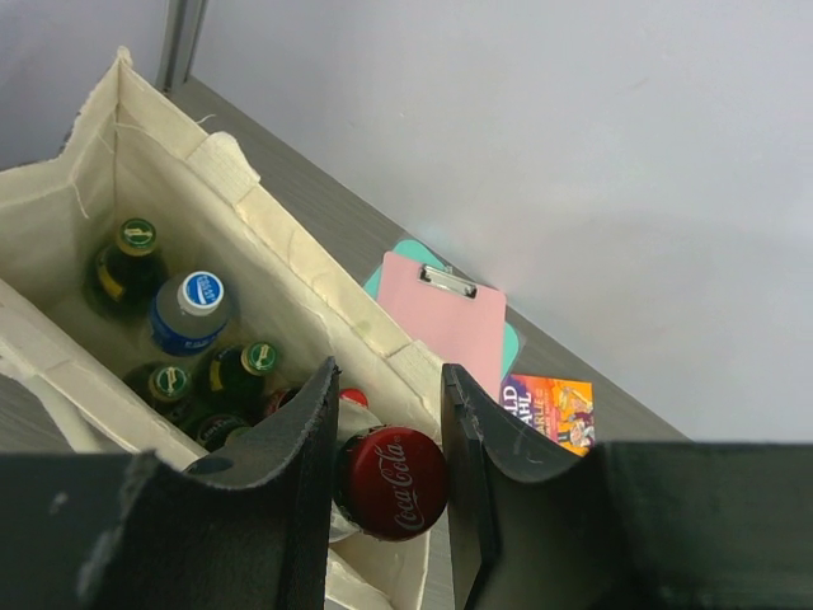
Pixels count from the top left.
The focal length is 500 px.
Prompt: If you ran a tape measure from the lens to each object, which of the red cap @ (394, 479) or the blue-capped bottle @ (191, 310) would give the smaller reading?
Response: the red cap

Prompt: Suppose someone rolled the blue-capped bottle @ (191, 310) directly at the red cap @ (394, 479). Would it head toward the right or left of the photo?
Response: right

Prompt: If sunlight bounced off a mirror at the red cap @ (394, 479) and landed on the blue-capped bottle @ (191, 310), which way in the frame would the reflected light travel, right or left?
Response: left

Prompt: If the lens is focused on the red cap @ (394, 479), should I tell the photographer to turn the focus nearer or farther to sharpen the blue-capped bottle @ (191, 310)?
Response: farther

